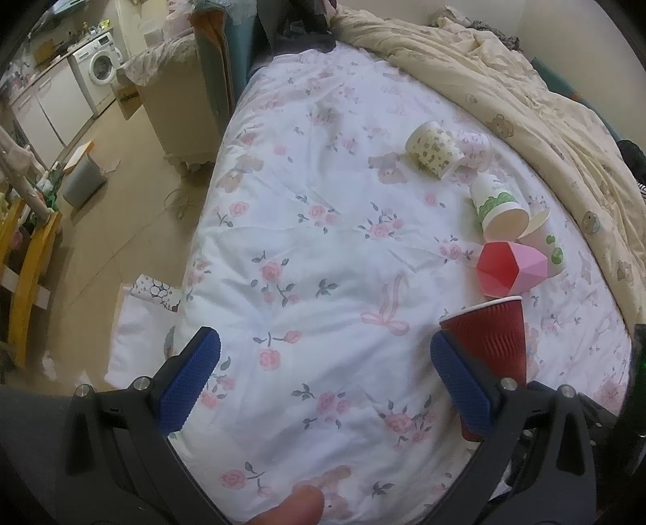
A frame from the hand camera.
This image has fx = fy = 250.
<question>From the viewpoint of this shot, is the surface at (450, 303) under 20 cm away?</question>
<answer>No</answer>
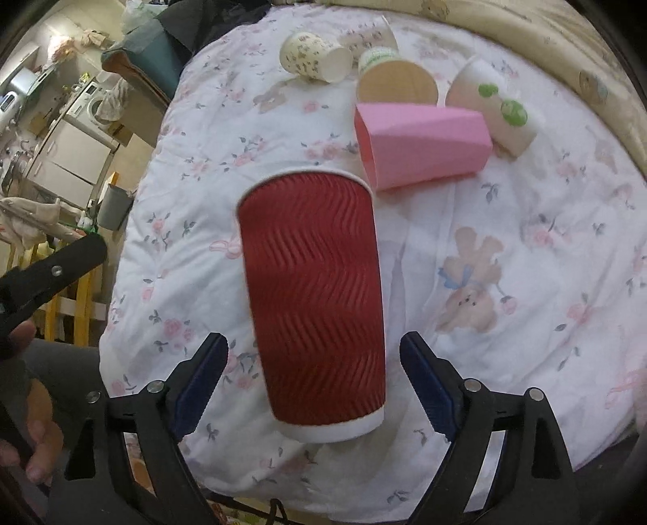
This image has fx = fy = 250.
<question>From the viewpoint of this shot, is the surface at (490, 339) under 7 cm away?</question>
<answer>No</answer>
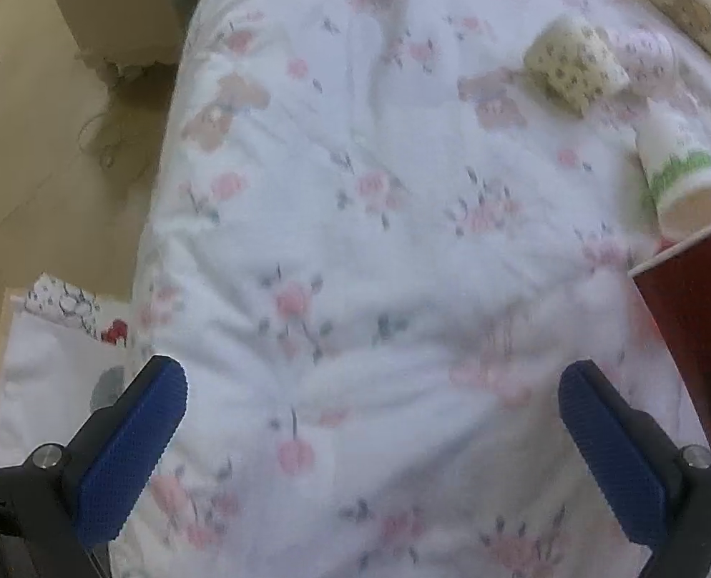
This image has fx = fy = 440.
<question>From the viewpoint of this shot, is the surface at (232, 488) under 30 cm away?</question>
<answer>Yes</answer>
